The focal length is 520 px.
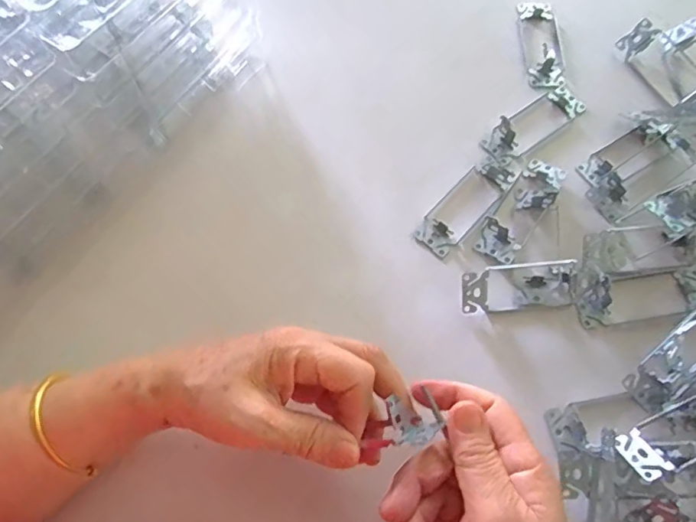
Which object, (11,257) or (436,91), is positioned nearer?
(11,257)

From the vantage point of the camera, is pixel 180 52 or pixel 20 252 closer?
pixel 20 252

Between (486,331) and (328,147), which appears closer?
(486,331)

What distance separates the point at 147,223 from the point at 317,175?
0.152m

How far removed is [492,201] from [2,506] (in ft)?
1.352

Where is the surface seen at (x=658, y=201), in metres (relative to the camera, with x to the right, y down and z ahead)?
(0.248, -0.047, 0.419)

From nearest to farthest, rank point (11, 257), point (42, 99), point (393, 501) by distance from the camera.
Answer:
1. point (393, 501)
2. point (42, 99)
3. point (11, 257)

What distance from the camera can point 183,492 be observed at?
37.1cm

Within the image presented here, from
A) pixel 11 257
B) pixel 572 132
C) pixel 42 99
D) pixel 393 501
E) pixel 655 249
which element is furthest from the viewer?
pixel 572 132

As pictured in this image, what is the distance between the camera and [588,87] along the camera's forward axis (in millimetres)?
499

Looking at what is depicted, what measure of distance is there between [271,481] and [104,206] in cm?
25.7

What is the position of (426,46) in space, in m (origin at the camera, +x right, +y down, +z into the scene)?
(0.076, -0.209, 0.511)

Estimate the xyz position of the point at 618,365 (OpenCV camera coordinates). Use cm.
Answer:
(20.2, 7.8, 39.3)

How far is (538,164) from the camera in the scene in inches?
18.21

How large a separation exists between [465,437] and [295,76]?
36.6cm

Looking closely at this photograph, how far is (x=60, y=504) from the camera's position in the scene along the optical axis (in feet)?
1.101

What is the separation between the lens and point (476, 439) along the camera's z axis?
0.967 ft

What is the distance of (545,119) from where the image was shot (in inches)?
19.12

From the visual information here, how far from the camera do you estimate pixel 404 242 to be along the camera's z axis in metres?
0.439

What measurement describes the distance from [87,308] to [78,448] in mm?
137

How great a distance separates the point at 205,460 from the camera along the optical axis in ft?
1.233

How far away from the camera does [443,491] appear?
0.302m

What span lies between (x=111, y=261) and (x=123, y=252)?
1.2 cm
